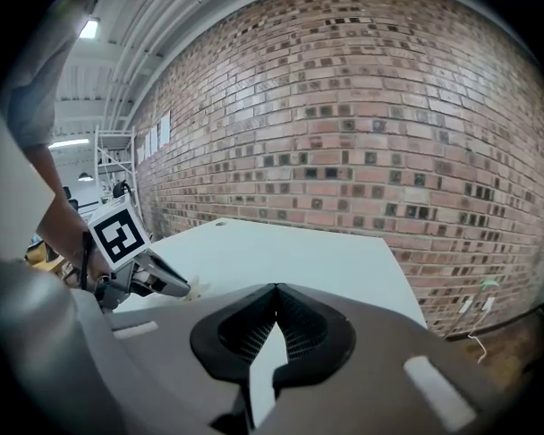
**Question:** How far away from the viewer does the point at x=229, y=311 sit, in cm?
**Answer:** 6.6 centimetres

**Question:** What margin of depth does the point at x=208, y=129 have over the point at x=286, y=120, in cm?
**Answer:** 19.4 centimetres

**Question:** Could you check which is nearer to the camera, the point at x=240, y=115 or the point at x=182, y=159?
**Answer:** The point at x=240, y=115

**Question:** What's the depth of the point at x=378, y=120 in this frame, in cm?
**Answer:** 33.7 centimetres

